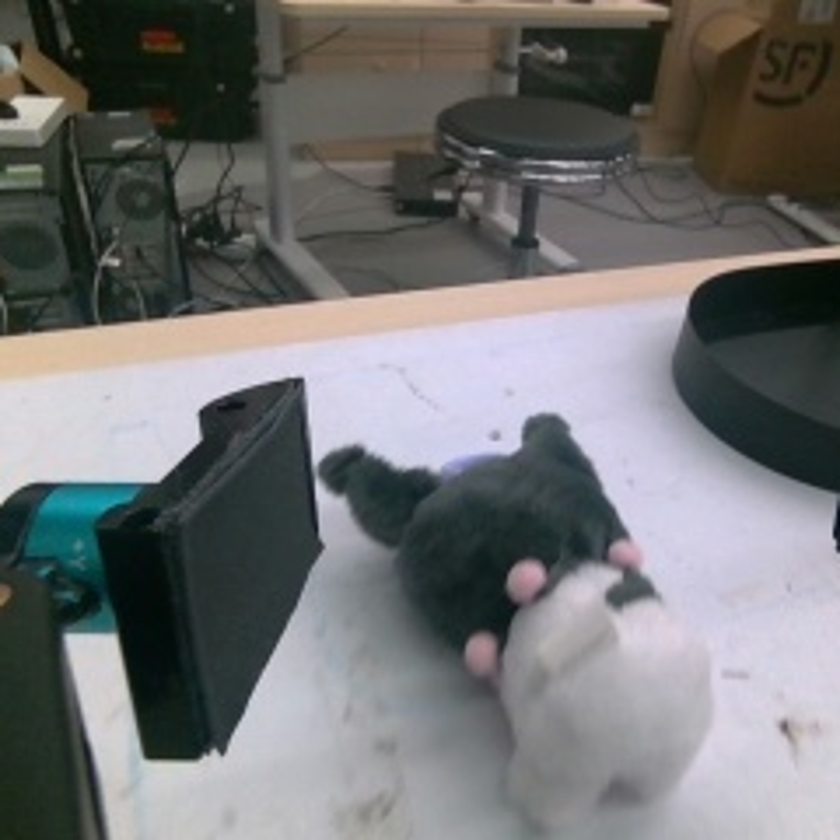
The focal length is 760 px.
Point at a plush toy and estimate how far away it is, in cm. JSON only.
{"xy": [519, 558], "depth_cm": 19.7}
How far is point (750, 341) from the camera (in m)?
0.404
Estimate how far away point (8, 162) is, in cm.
123.7
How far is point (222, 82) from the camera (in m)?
2.347
